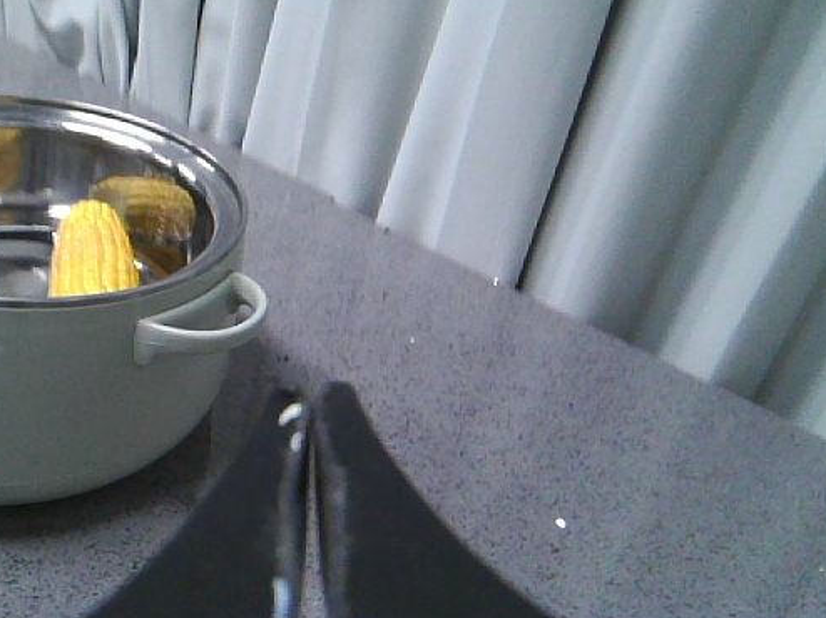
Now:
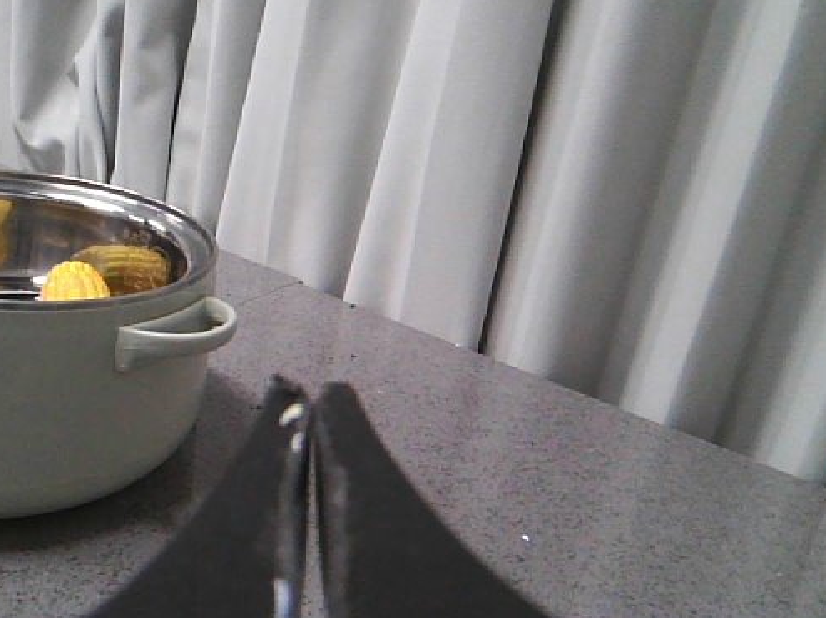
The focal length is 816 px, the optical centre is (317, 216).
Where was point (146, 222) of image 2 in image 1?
[173, 166]
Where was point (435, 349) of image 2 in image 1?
[472, 286]
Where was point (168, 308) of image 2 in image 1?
[192, 292]
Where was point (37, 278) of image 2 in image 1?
[54, 206]
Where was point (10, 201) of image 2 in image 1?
[21, 130]
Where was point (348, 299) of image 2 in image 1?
[382, 221]
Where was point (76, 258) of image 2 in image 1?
[94, 193]
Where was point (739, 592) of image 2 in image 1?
[780, 590]
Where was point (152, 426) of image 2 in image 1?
[176, 409]
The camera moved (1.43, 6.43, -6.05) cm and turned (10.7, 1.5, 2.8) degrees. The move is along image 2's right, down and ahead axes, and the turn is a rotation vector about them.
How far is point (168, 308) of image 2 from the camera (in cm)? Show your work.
Same point in image 1: (192, 292)
Lens distortion: small
Without the rotation = (192, 292) rotated by (-10.7, -1.5, -2.8) degrees = (173, 458)
Shift in y = 458 - 308 = 150 px
Pixels from centre = 458 - 216 = 242 px
Depth = (focal length × move down - pixels from centre × move ahead) / shift = (816 × 6.43 - 242 × (-6.05)) / 150 = (5246.88 - (-1464.1)) / 150 = 6710.98 / 150 = 44.7 cm
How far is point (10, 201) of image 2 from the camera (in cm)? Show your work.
Same point in image 1: (21, 130)
Lens distortion: small
Without the rotation = (21, 130) rotated by (-10.7, -1.5, -2.8) degrees = (-3, 298)
Shift in y = 298 - 201 = 97 px
Pixels from centre = 298 - 216 = 82 px
Depth = (focal length × move down - pixels from centre × move ahead) / shift = (816 × 6.43 - 82 × (-6.05)) / 97 = (5246.88 - (-496.1)) / 97 = 5742.98 / 97 = 59.2 cm
